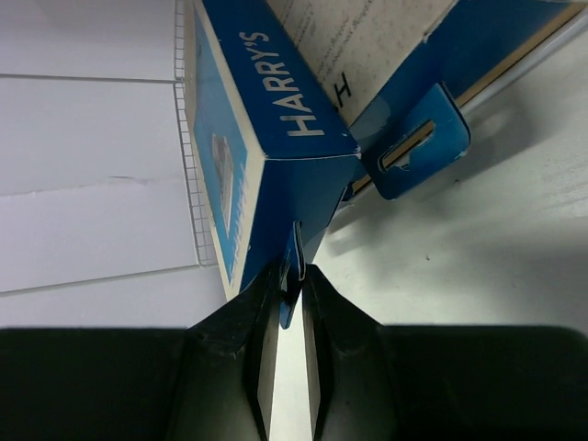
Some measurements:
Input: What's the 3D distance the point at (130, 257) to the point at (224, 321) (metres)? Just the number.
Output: 0.67
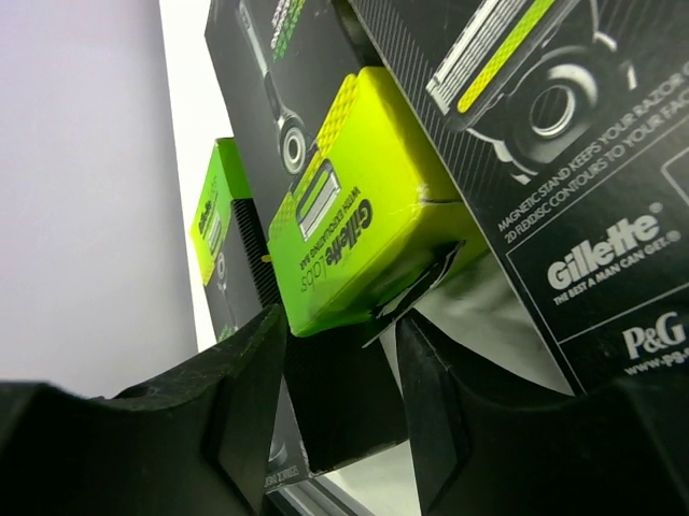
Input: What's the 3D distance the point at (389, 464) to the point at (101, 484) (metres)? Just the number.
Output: 0.20
